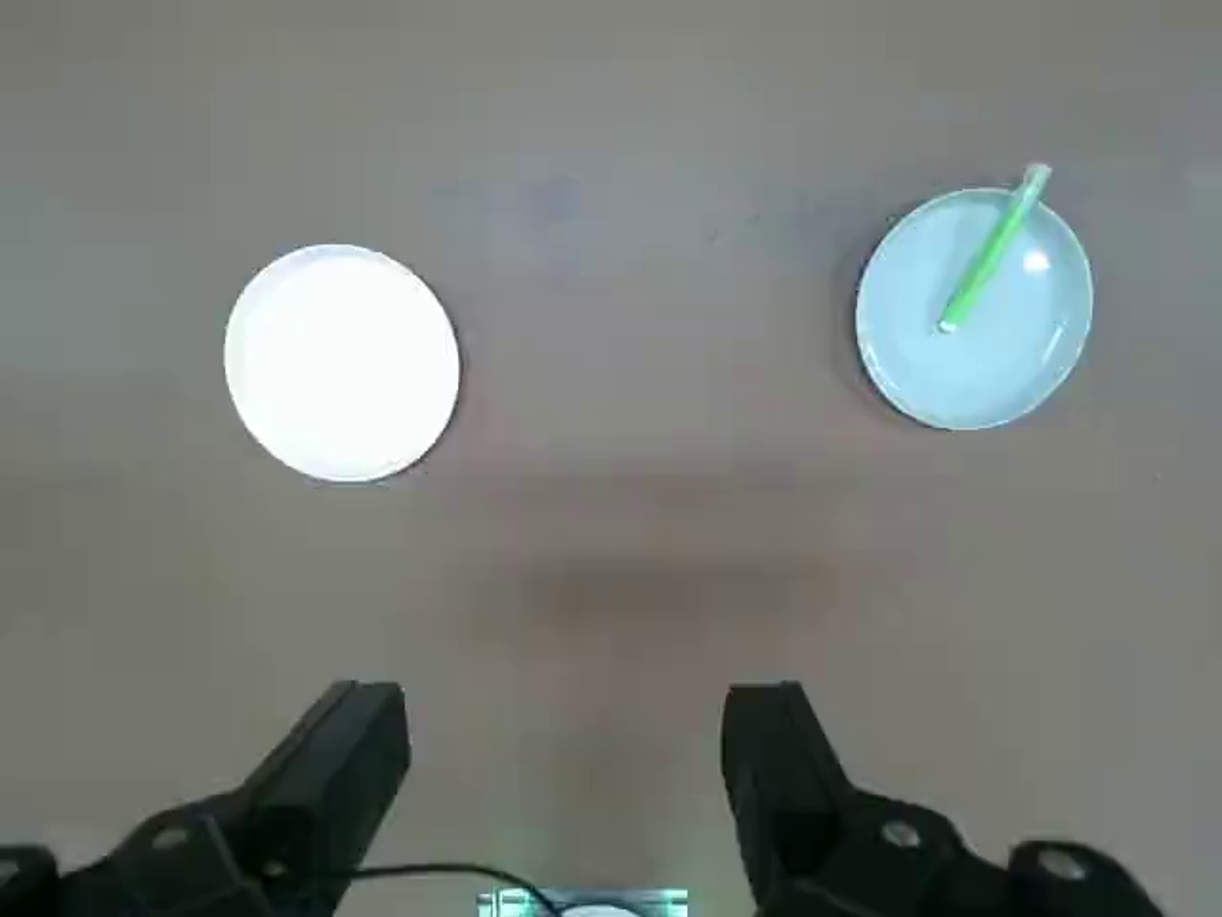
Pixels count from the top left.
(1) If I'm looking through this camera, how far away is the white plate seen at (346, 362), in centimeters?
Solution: Maybe 58.5 cm.
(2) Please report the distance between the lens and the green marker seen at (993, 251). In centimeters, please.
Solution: I'd estimate 56.4 cm.
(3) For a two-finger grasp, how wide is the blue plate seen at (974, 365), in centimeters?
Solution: 18.9 cm or so.
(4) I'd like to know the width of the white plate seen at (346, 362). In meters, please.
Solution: Something like 0.186 m.
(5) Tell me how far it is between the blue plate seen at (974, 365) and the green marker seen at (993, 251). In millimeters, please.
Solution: It's about 89 mm.
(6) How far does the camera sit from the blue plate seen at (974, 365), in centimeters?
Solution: That's 59.0 cm.
